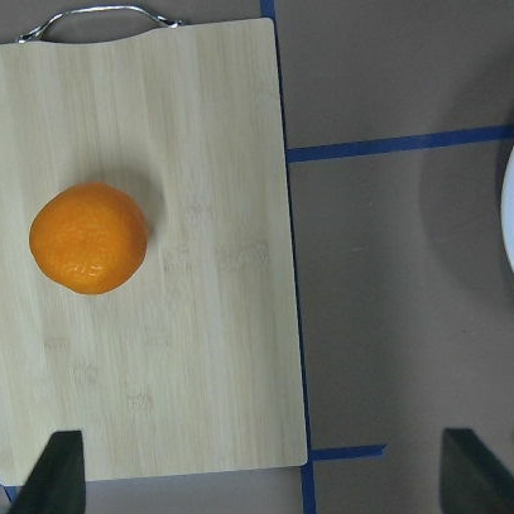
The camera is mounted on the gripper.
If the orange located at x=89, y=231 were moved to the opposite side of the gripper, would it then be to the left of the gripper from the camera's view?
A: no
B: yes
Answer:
A
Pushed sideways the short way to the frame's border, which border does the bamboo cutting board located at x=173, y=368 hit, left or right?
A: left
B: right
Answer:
A
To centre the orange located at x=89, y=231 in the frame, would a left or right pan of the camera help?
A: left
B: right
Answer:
A
